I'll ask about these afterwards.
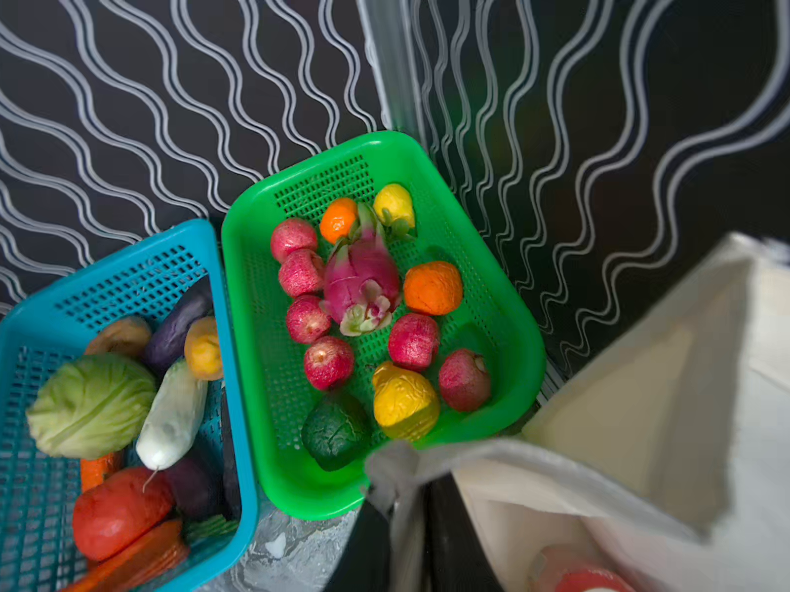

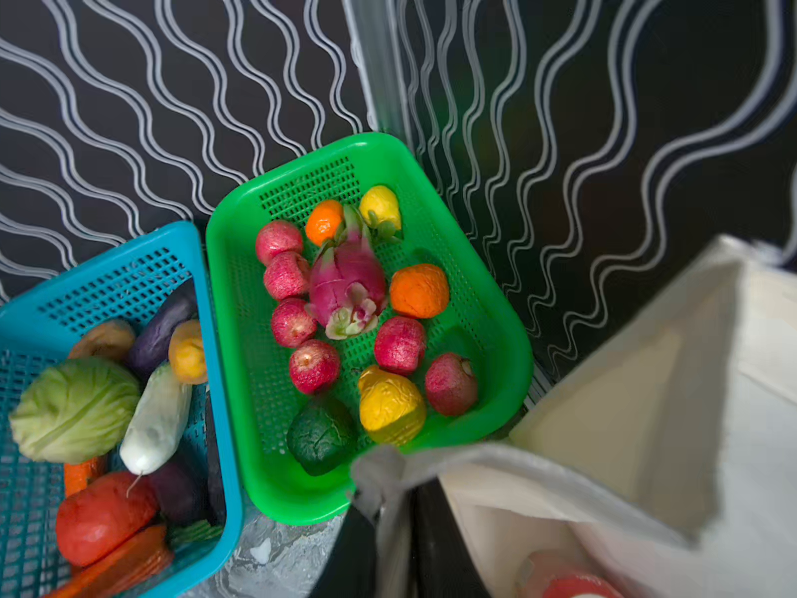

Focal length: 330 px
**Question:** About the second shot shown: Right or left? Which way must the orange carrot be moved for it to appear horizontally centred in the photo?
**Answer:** Right

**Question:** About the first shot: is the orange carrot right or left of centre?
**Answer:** Left

